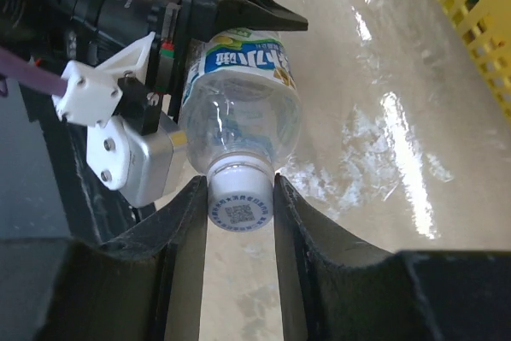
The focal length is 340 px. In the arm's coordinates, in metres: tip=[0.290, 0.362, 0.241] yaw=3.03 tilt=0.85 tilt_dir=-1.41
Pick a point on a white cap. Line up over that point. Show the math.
White cap: pixel (240, 179)
Spot straight below the gripper: (303, 143)
Offset right in the picture ≈ 0.005 m (as if seen from straight overhead; perspective puts the point's pixel left of the landing spot)
Offset up in the picture ≈ 0.004 m
Picture right, in the arm's axes = (cos(yaw), sin(yaw)) = (cos(3.03), sin(3.03)) = (-0.994, 0.111)
Picture up, in the arm's axes = (-sin(yaw), cos(yaw)) = (-0.111, -0.994)
Move = offset right × picture right + offset up × picture up = 0.005 × (-0.994, 0.111) + 0.004 × (-0.111, -0.994) = (-0.005, -0.003) m
Target = tip + move = (0.290, 0.362) + (-0.005, -0.003) = (0.285, 0.359) m
Length of the move = √((-0.005)² + (-0.003)²) = 0.006 m
Lined up before moving (within 0.02 m)? 0.006 < 0.02, so yes
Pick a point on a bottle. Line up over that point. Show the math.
Bottle: pixel (240, 116)
Spot straight below the gripper: (303, 143)
Offset right in the picture ≈ -0.005 m
Offset up in the picture ≈ 0.029 m
Picture right, in the arm's axes = (cos(yaw), sin(yaw)) = (cos(3.03), sin(3.03)) = (-0.994, 0.111)
Picture up, in the arm's axes = (-sin(yaw), cos(yaw)) = (-0.111, -0.994)
Move = offset right × picture right + offset up × picture up = -0.005 × (-0.994, 0.111) + 0.029 × (-0.111, -0.994) = (0.002, -0.029) m
Target = tip + move = (0.290, 0.362) + (0.002, -0.029) = (0.292, 0.333) m
Length of the move = √(0.002² + (-0.029)²) = 0.029 m
Lined up before moving (within 0.02 m)? 0.029 ≥ 0.02, so no
